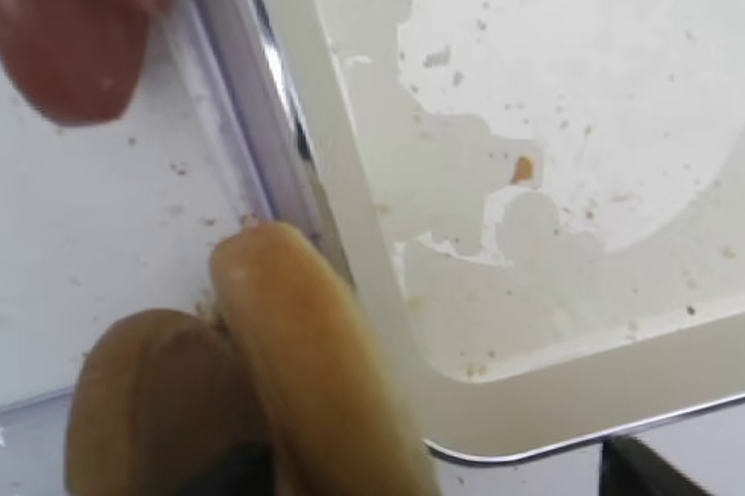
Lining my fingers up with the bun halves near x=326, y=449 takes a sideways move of 16 mm to the left.
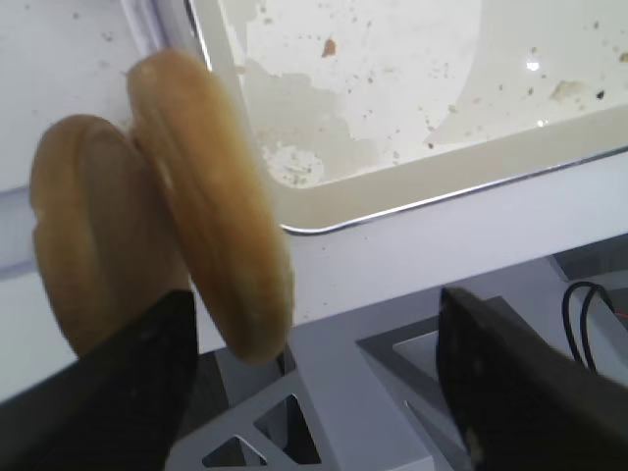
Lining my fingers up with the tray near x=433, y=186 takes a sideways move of 49 mm to the right.
